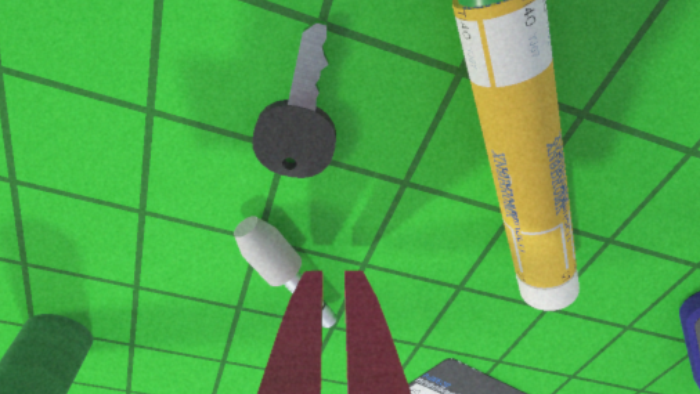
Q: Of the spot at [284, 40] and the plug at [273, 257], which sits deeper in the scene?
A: the plug at [273, 257]
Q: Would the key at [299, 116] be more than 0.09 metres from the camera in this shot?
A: yes
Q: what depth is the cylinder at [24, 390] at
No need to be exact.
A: ~0.15 metres
